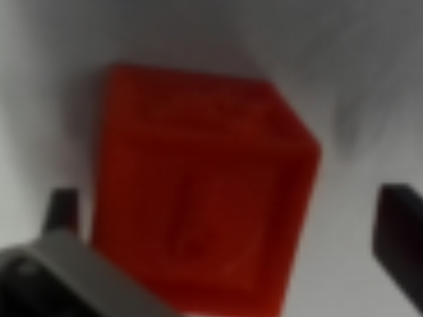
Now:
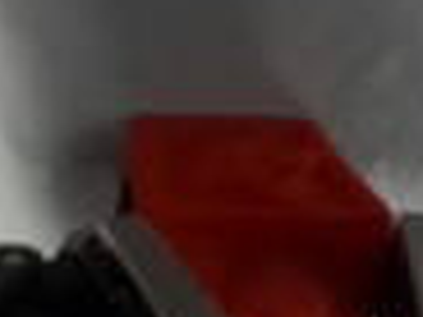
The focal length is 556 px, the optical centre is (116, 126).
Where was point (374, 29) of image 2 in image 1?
[336, 2]
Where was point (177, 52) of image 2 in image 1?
[164, 18]
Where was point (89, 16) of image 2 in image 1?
out of view
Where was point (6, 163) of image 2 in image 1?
[12, 115]
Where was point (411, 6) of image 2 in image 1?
out of view
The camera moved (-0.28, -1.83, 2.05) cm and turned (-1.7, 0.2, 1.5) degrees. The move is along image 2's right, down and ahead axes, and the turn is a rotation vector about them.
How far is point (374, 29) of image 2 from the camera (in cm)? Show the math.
Match in image 1: (336, 2)
Lens distortion: small
With the camera's turn undone = (336, 2) rotated by (1.7, -0.2, -1.5) degrees = (332, -21)
Parallax in y = -21 - 29 = -50 px
Pixels from centre = -21 - 126 = -147 px
Depth = (focal length * move down - pixels from centre * move ahead) / parallax = (556 * (-1.83) - (-147) * 2.05) / (-50) = (-1017.48 - (-301.35)) / (-50) = -716.13 / (-50) = 14.3 cm
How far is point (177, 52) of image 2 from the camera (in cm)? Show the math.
Match in image 1: (164, 18)
Lens distortion: small
With the camera's turn undone = (164, 18) rotated by (1.7, -0.2, -1.5) degrees = (159, 0)
Parallax in y = 0 - 52 = -52 px
Pixels from centre = 0 - 126 = -126 px
Depth = (focal length * move down - pixels from centre * move ahead) / parallax = (556 * (-1.83) - (-126) * 2.05) / (-52) = (-1017.48 - (-258.3)) / (-52) = -759.18 / (-52) = 14.6 cm
